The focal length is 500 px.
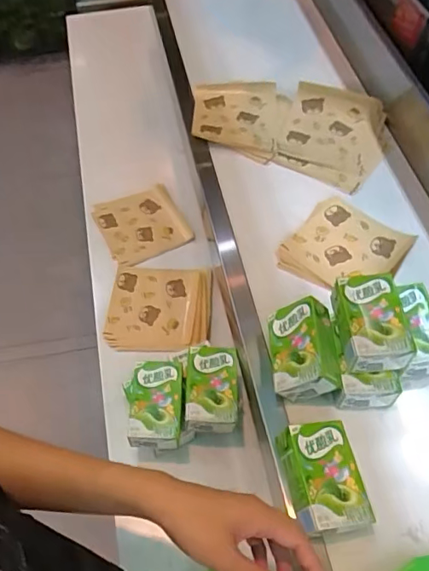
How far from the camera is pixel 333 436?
52.8 centimetres

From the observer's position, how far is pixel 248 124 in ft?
2.939

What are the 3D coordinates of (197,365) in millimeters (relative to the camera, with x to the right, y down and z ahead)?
(-24, 108, 660)

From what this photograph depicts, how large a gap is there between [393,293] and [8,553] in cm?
48.4

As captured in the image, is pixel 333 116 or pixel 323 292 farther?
pixel 333 116

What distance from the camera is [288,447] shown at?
1.701ft

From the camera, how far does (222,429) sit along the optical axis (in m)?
0.638

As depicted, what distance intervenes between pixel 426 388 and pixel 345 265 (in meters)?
0.196

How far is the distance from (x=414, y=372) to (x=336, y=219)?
0.851 feet

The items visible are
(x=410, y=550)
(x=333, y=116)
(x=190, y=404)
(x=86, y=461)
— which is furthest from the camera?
(x=333, y=116)

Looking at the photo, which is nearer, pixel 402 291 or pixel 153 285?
pixel 402 291

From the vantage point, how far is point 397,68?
2.848 feet

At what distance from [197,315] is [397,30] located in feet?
1.989

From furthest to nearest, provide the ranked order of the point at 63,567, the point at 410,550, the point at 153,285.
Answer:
the point at 153,285, the point at 410,550, the point at 63,567

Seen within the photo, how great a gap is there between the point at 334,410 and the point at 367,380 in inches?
1.99

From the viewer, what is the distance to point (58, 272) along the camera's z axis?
2020 mm

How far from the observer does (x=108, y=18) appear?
1391 mm

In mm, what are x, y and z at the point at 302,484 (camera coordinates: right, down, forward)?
(86, 199, 490)

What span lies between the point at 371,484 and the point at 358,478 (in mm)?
40

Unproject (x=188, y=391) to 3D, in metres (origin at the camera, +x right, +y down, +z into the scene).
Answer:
(-0.034, 0.139, 0.638)

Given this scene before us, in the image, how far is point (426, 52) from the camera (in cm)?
89.0

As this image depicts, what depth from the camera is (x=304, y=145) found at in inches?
34.32

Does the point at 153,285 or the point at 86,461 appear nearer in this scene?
the point at 86,461
